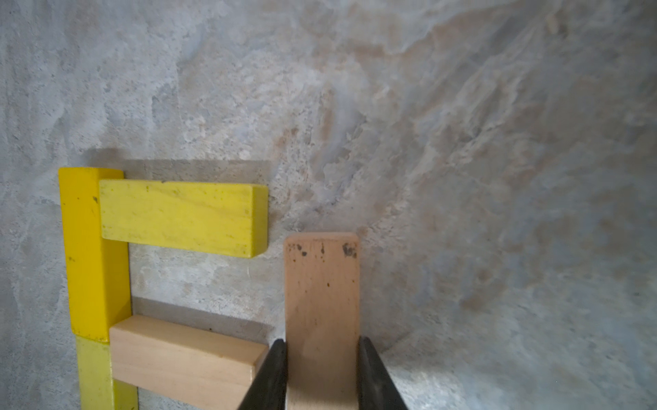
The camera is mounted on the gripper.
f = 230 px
The estimated width of the yellow block located at (204, 217) is 3 cm.
Depth comparison of the yellow block located at (204, 217) and the yellow bar located at (106, 393): the farther is the yellow bar.
The distance from the yellow bar located at (106, 393) to the yellow block located at (204, 217) is 13 cm.
